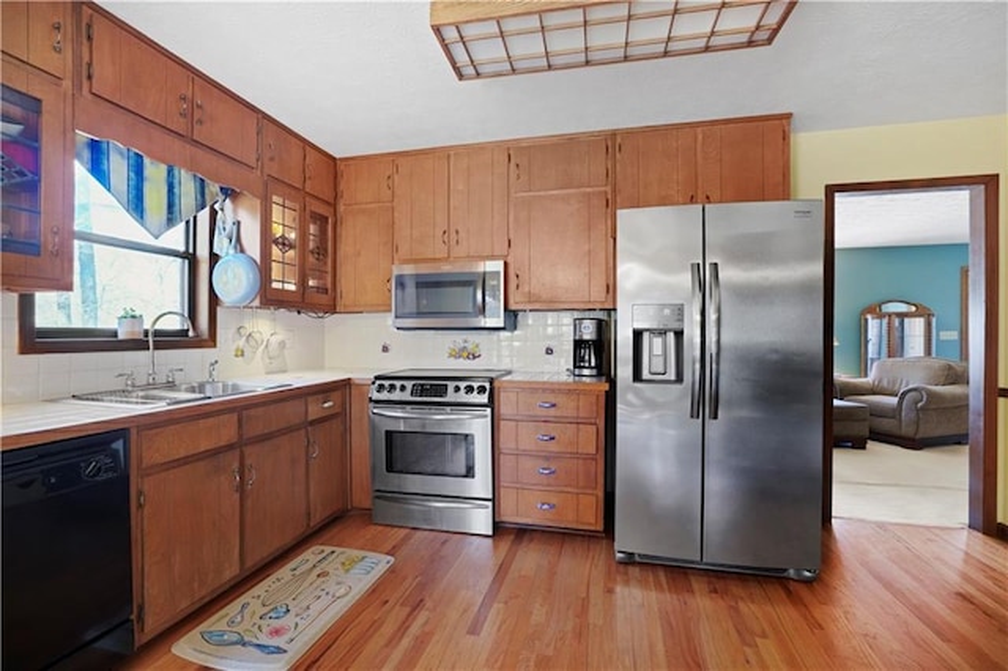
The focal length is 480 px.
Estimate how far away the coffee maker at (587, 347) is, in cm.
298.8
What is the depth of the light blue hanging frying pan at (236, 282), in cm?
266.6
